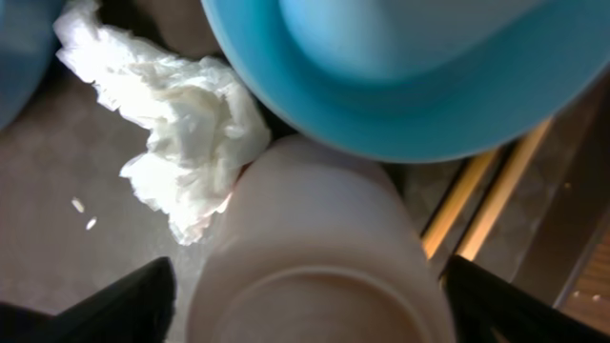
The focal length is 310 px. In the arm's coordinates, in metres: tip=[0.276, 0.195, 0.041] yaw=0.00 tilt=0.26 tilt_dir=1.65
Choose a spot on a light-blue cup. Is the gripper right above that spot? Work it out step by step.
Light-blue cup: pixel (535, 61)
Where the gripper would land: (304, 227)
Offset right in the picture ≈ 0.076 m
Offset up in the picture ≈ 0.069 m
Picture right, in the arm's axes = (cos(yaw), sin(yaw)) = (cos(0.00), sin(0.00)) = (1.000, 0.000)
Picture up, in the arm's axes = (-sin(yaw), cos(yaw)) = (0.000, 1.000)
Move = offset right * picture right + offset up * picture up = 0.076 * (1.000, 0.000) + 0.069 * (0.000, 1.000) = (0.076, 0.069) m
New position = tip + move = (0.276, 0.195) + (0.076, 0.069) = (0.352, 0.264) m
Distance to move = sqrt(0.076^2 + 0.069^2) = 0.103 m
Lined up (within 0.02 m)? 0.103 >= 0.02, so no
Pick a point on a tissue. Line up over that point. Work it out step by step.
Tissue: pixel (183, 96)
Where the gripper would land: (304, 227)
Offset right in the picture ≈ -0.044 m
Offset up in the picture ≈ 0.057 m
Picture right, in the arm's axes = (cos(yaw), sin(yaw)) = (cos(0.00), sin(0.00)) = (1.000, 0.000)
Picture up, in the arm's axes = (-sin(yaw), cos(yaw)) = (0.000, 1.000)
Move = offset right * picture right + offset up * picture up = -0.044 * (1.000, 0.000) + 0.057 * (0.000, 1.000) = (-0.044, 0.057) m
New position = tip + move = (0.276, 0.195) + (-0.044, 0.057) = (0.232, 0.252) m
Distance to move = sqrt((-0.044)^2 + 0.057^2) = 0.072 m
Already lined up (within 0.02 m)? 0.072 >= 0.02, so no
